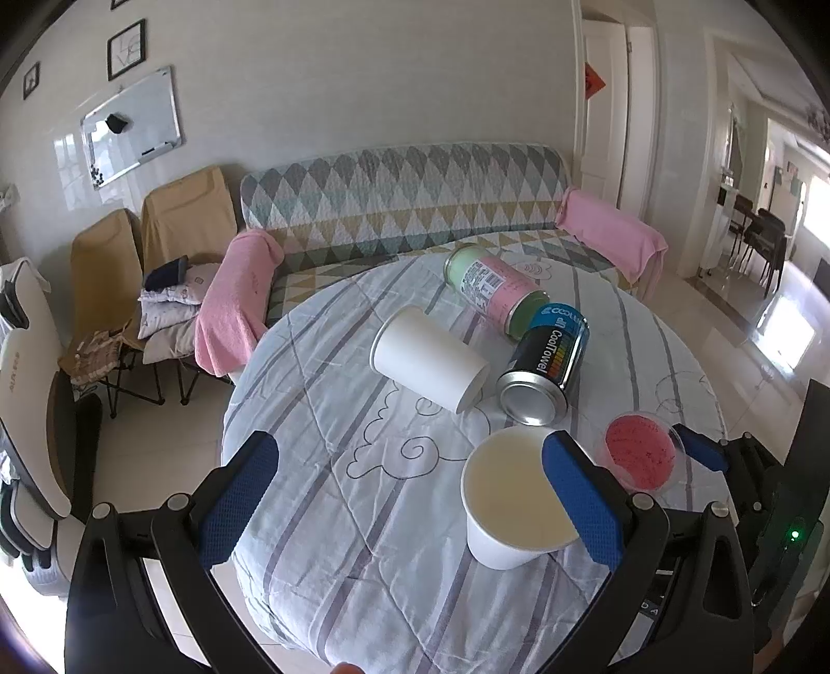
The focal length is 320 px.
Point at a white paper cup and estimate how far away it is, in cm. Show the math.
Location: (413, 352)
Edge pixels: (413, 391), (445, 330)
Size in the image = √((445 − 413)² + (391 − 330)²) = 69 px
Actual size ≈ 5.8 cm
Depth = focal length × actual size ÷ size in the image = 320 × 5.8 ÷ 69 = 26.9 cm
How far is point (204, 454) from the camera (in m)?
1.01
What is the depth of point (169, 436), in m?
1.06
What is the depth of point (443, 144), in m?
1.28
